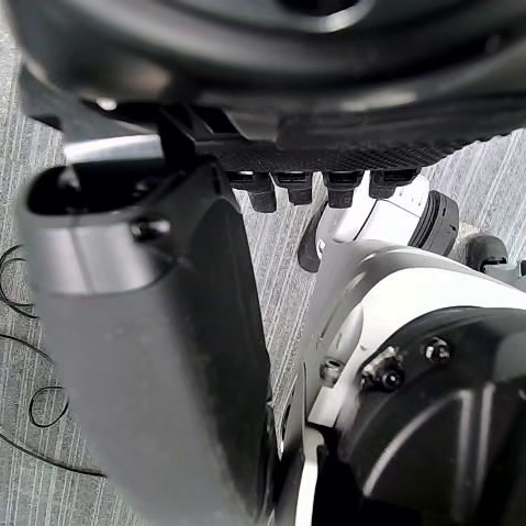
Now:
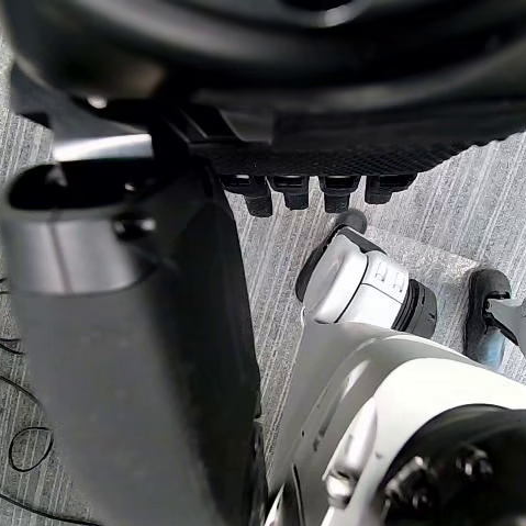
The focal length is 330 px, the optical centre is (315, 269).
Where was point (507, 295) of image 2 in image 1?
[504, 261]
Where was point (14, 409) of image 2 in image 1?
[33, 369]
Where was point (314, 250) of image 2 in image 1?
[313, 217]
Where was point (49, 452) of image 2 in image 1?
[67, 410]
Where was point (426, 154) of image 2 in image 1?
on the gripper
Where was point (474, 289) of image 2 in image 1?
[471, 256]
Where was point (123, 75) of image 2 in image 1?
on the gripper
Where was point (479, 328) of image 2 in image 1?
hidden
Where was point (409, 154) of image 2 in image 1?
on the gripper
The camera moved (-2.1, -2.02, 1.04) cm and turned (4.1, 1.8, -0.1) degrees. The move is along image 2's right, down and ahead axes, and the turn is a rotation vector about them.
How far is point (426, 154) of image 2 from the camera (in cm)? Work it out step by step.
Same point in image 1: it moves with the camera, so can't triangulate
Depth by eye ≈ 7.7 cm
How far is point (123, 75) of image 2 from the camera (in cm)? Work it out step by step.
Same point in image 1: it moves with the camera, so can't triangulate
Depth by eye ≈ 4.3 cm
